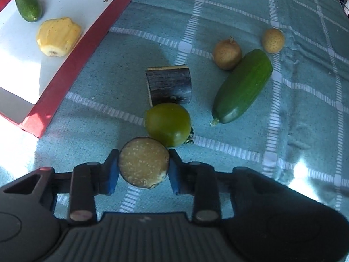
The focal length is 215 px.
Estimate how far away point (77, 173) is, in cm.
9.0
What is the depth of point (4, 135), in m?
0.184
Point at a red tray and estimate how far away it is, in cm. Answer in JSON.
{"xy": [105, 14], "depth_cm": 20.5}
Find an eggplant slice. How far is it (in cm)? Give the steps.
Pixel: (143, 166)
Edge pixels: (137, 187), (149, 137)
Size in the image = √((149 − 137)² + (187 − 137)²) = 51 px
Physical size ≈ 3.4 cm
Distance from the camera = focal length × physical size ÷ size in the image = 215 × 3.4 ÷ 51 = 14.3 cm
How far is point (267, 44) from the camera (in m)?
0.201
